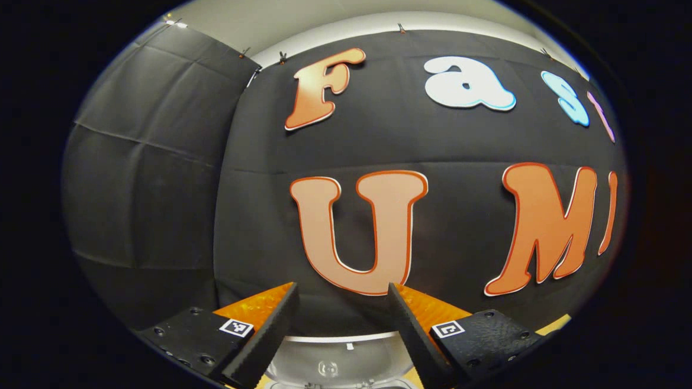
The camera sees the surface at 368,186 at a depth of 37 cm.
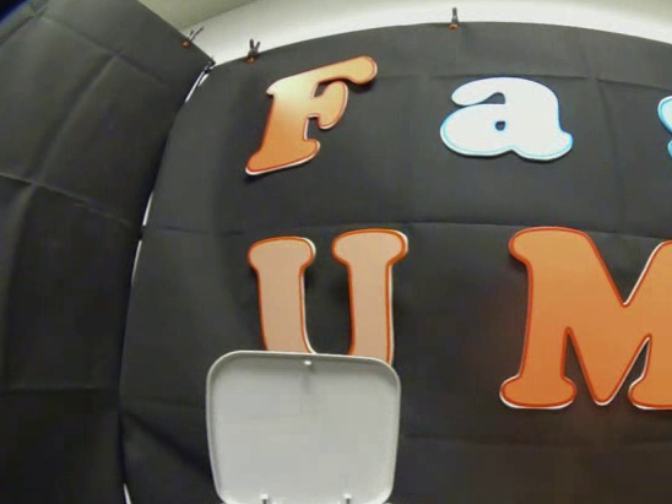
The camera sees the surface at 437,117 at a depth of 34 cm.
